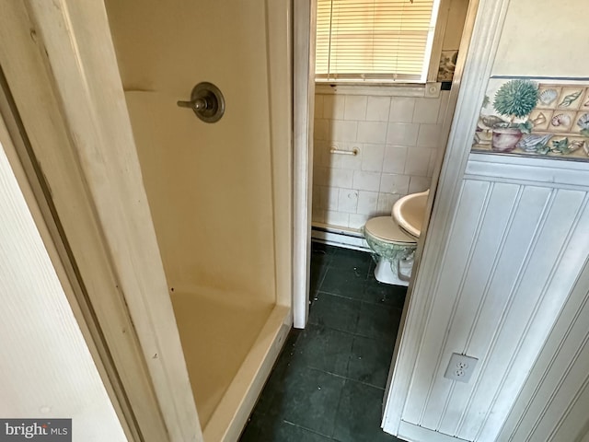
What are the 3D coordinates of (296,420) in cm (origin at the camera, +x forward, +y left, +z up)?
(122, -1, -81)

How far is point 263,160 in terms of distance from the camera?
4.22ft

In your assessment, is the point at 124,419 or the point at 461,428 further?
the point at 461,428

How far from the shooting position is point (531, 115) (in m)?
0.64

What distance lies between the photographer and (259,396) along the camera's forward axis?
4.30ft

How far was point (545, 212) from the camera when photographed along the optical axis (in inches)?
27.2

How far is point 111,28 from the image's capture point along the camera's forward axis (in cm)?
109

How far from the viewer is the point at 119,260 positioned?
39 cm

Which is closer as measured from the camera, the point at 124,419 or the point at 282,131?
the point at 124,419

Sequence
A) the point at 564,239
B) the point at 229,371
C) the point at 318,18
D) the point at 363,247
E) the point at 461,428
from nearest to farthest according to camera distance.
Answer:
the point at 564,239 < the point at 461,428 < the point at 229,371 < the point at 318,18 < the point at 363,247

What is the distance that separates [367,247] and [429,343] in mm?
1334

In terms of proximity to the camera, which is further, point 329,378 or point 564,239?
point 329,378

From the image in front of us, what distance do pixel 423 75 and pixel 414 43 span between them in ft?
0.58

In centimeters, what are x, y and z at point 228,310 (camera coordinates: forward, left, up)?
(147, 32, -44)

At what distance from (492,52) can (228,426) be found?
1313mm

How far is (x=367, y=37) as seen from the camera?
1765mm

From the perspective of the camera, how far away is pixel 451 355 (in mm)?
941

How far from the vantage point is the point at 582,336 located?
0.69 meters

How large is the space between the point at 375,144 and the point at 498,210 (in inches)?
52.7

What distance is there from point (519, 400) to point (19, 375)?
1.22 meters

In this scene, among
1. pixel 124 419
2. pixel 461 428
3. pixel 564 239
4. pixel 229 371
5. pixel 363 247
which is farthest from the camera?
pixel 363 247

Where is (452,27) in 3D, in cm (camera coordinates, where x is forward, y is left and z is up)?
(158, -83, 102)

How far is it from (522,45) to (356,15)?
4.67 feet
